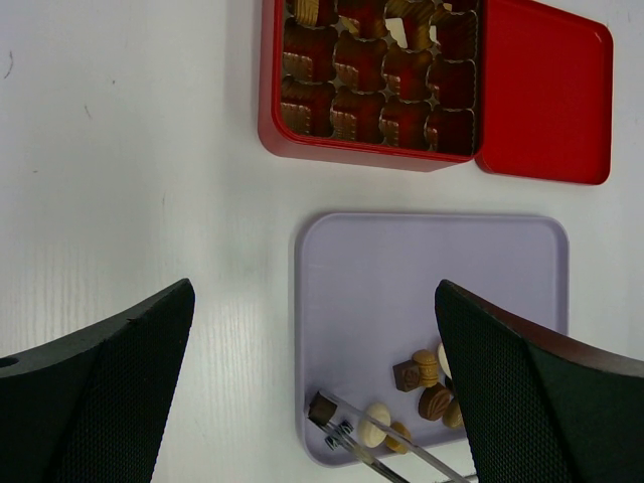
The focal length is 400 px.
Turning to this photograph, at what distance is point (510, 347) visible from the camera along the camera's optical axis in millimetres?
92

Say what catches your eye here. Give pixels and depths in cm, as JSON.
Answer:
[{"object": "red gridded box", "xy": [372, 85], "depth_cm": 34.1}, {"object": "tweezers", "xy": [418, 450], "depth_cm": 36.6}]

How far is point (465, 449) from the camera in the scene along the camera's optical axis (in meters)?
0.40

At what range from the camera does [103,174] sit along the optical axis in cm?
28.7

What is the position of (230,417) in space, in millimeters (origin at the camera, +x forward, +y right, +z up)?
(321, -75, -142)

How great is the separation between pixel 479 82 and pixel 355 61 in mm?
108

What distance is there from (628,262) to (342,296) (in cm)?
38.2

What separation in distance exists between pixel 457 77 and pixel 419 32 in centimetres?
5.3

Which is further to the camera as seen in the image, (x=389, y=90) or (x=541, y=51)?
(x=541, y=51)

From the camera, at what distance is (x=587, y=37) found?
0.45 meters

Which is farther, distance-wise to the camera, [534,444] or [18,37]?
[18,37]

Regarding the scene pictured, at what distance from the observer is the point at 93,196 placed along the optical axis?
0.28m

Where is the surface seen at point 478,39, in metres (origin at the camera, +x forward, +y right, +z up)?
(0.338, 0.134, 0.176)

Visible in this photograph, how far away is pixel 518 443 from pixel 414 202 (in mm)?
302

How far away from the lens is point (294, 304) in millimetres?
337

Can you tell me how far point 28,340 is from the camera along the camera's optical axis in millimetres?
273

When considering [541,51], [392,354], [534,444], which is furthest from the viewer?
[541,51]

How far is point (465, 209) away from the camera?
1.301ft
